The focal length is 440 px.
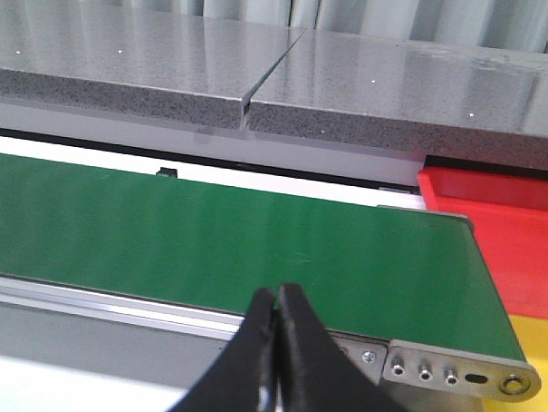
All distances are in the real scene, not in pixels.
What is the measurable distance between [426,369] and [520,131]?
1.172 feet

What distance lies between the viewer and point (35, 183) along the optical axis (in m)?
0.364

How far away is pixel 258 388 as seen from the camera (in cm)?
7.0

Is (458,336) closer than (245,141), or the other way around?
(458,336)

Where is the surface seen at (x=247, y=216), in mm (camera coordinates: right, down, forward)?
(-21, 8, 348)

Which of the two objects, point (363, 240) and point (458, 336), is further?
point (363, 240)

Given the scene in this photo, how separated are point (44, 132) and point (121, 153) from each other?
0.354 feet

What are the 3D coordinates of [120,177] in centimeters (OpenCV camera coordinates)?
(-13.3, -2.5, 38.5)

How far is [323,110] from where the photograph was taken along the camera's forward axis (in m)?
0.511

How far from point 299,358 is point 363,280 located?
219 mm

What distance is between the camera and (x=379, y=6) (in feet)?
3.652

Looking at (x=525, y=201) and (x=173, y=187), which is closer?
(x=173, y=187)

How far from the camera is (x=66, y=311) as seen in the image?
10.75 inches

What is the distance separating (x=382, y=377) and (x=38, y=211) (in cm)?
26.3

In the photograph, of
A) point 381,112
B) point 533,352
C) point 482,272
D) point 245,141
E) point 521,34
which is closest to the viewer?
point 482,272

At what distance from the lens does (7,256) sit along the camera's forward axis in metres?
0.285

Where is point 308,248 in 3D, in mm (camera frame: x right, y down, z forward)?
(25, 30, 318)

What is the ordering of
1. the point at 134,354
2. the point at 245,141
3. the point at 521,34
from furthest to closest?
the point at 521,34, the point at 245,141, the point at 134,354

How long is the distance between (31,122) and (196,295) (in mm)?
457

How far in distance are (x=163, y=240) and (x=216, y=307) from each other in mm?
76

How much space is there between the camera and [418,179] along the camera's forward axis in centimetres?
52.5

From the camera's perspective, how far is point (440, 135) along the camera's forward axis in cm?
50.1

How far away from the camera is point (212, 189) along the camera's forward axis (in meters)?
0.380
